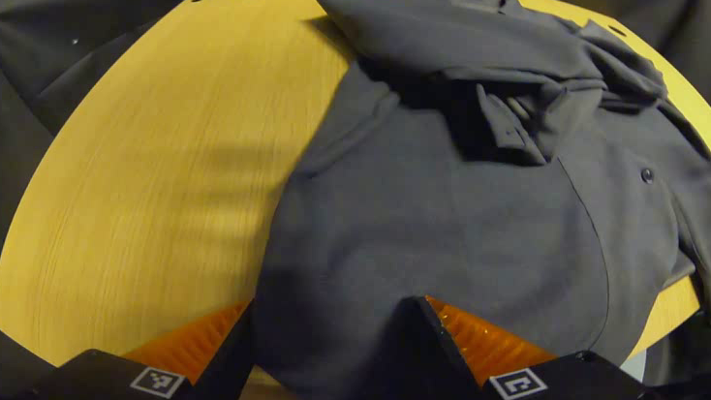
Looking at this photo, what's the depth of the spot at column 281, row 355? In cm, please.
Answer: about 12.5 centimetres
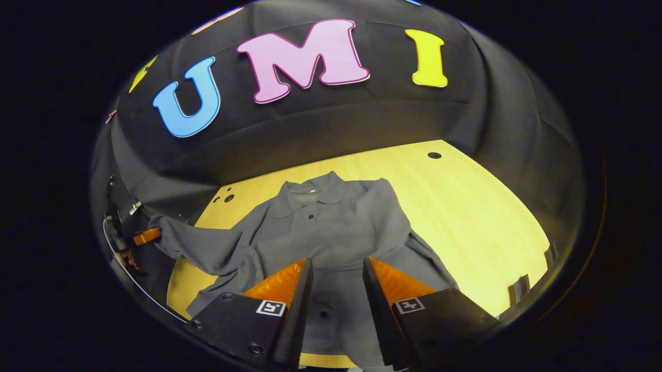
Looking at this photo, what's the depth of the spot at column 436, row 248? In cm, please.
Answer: about 25.3 centimetres
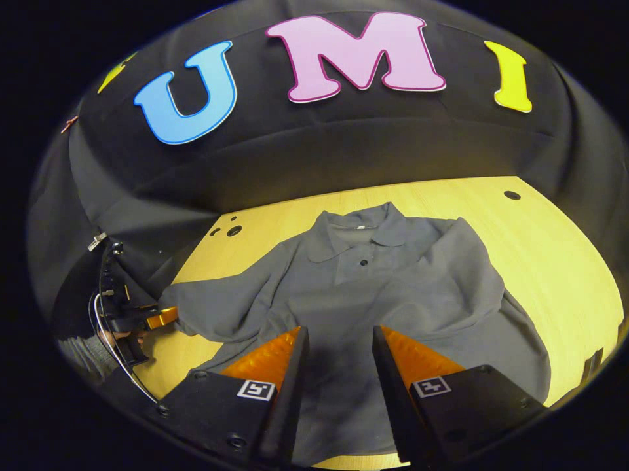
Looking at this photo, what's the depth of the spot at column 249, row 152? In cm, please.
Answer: about 49.6 centimetres
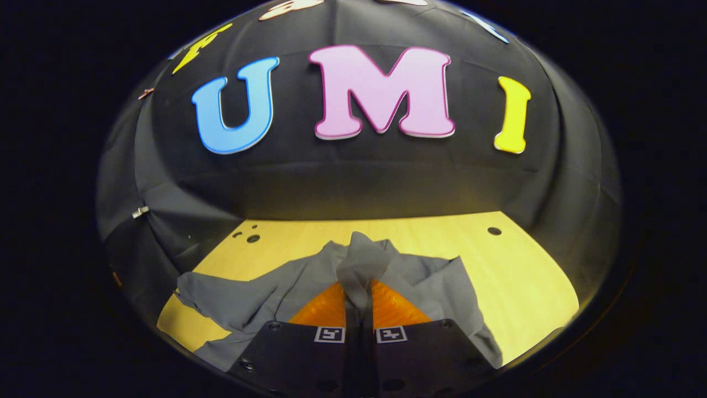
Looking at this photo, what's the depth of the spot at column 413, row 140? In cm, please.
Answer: about 40.6 centimetres
